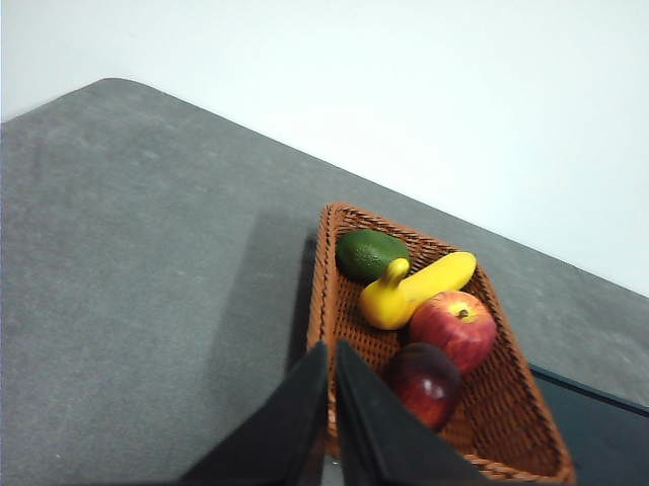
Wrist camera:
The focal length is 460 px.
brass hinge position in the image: No brass hinge in this image.
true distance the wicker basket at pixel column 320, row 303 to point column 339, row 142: 0.450 metres.
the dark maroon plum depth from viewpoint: 0.315 metres.
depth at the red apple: 0.377 metres.
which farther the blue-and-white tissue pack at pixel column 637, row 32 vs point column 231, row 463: Not visible.
